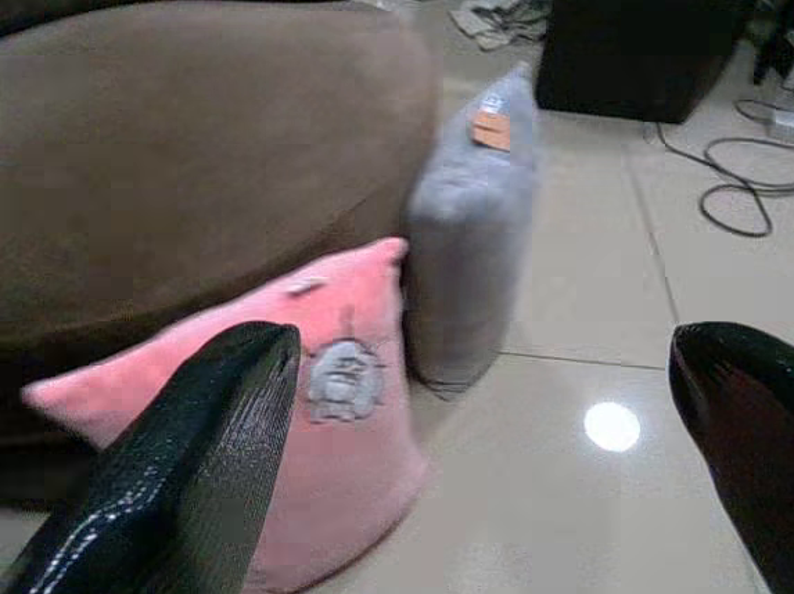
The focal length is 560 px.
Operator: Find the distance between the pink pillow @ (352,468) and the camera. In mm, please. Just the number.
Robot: 493
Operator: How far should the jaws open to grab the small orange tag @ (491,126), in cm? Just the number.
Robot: 3.9
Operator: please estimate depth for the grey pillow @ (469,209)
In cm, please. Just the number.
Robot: 50.6
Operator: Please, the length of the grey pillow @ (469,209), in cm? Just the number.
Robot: 40.6
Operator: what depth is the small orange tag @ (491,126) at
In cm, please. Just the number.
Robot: 58.7
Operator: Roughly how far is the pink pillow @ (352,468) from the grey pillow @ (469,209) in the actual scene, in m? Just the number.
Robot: 0.250
